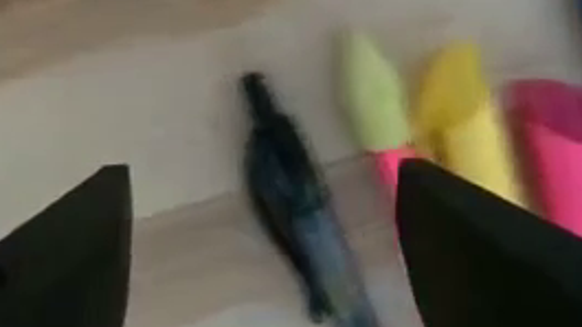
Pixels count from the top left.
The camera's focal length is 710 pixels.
The camera is separated from the yellow-green cap at x=374, y=88 by 15.0 centimetres.
The estimated width of the yellow-green cap at x=374, y=88 is 1.4 centimetres.
Measured in 3D, the distance from the yellow-green cap at x=374, y=88 to the black pen at x=341, y=284 is 4.4 centimetres.
